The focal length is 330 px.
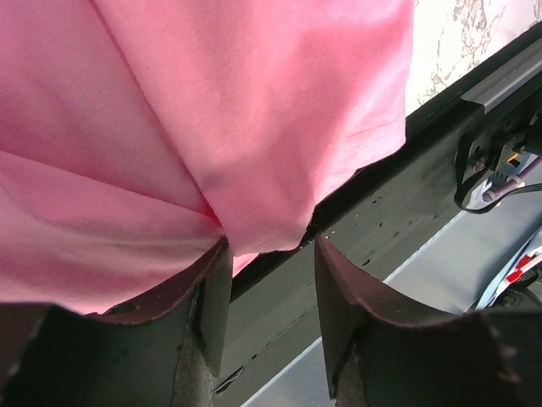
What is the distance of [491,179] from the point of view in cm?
33.1

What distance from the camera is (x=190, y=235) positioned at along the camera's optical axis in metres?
0.129

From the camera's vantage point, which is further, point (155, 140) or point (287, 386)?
point (287, 386)

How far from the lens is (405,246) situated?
281 millimetres

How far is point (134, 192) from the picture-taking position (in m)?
0.114

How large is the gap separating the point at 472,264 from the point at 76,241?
502mm

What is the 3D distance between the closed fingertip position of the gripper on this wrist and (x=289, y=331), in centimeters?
11.2

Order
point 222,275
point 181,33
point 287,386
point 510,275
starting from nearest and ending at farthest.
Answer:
1. point 181,33
2. point 222,275
3. point 287,386
4. point 510,275

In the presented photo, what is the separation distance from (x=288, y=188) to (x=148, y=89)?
2.58 inches

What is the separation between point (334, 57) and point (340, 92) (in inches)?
0.52

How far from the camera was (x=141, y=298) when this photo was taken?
3.24 inches

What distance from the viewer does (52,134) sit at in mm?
92

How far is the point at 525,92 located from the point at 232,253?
0.266 meters

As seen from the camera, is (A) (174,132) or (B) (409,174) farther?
(B) (409,174)

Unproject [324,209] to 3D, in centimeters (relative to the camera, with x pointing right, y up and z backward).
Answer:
(3.0, -0.3, -20.2)

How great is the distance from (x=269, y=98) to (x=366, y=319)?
0.084 metres

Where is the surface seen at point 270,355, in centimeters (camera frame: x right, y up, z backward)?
(-0.4, -10.8, -23.8)

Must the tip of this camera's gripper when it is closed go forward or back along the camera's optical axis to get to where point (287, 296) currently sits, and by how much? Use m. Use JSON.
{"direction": "forward", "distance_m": 0.062}

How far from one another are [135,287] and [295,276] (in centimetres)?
10.1

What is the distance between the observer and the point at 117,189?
0.108 meters

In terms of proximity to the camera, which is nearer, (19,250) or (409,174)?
(19,250)

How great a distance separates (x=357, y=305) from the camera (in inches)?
3.03

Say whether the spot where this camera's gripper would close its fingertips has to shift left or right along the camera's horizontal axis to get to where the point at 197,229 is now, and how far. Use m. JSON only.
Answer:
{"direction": "left", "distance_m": 0.029}

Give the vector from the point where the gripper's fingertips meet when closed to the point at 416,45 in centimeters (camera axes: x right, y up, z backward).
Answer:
(7.2, 9.8, -1.6)

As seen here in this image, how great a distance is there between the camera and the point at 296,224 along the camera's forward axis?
0.476 feet

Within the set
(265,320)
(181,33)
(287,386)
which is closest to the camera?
(181,33)

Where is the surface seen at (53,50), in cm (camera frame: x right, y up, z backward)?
(-5.7, 3.9, -8.4)
